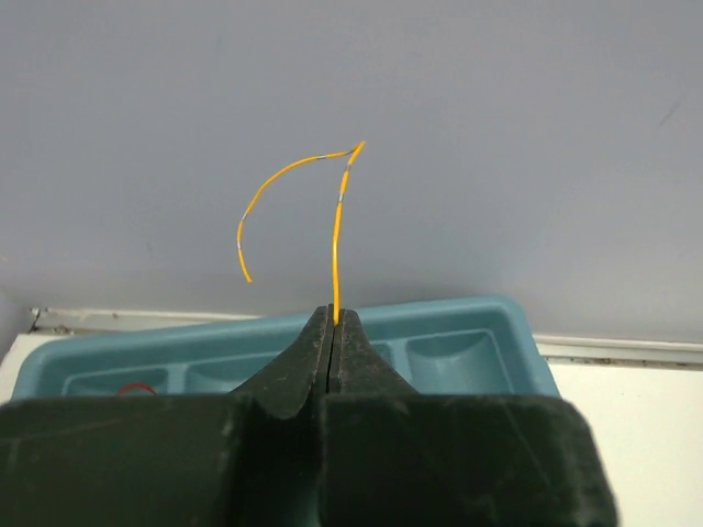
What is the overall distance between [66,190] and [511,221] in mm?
404

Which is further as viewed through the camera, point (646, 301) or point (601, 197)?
point (646, 301)

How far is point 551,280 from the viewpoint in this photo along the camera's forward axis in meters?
0.46

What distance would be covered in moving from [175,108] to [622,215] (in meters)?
0.38

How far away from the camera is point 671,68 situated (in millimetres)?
263

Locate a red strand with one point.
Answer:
[137, 385]

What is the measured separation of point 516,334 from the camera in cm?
45.3

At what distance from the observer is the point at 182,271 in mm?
485

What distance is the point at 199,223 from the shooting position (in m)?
0.42

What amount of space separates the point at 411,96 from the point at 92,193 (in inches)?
11.75

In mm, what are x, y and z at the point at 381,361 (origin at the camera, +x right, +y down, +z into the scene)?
(6, 21, 98)

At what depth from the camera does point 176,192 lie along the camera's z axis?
0.38m

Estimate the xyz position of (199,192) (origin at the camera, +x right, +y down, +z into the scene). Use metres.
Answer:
(-0.139, -0.069, 0.382)

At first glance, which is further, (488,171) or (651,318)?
(651,318)

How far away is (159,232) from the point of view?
0.43 m

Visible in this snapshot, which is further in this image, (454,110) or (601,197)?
(601,197)

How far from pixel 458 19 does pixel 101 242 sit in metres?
0.40

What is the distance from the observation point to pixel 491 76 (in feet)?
0.90
